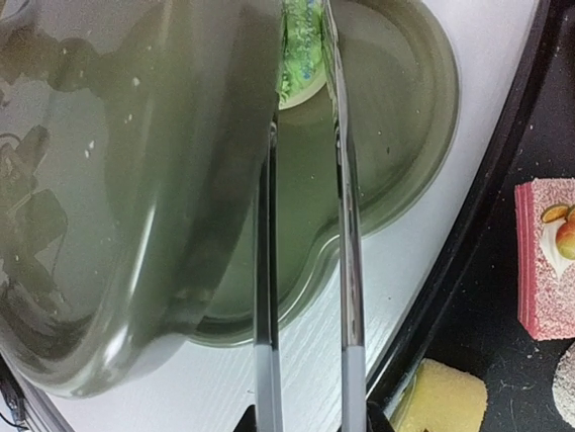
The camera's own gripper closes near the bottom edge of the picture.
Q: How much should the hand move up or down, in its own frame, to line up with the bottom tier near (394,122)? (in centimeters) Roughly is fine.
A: up: 7 centimeters
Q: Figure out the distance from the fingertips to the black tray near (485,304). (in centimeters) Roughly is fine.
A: approximately 11 centimeters
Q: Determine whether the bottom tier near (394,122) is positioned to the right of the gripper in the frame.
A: yes
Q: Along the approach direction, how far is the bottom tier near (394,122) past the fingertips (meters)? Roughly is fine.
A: approximately 0.11 meters
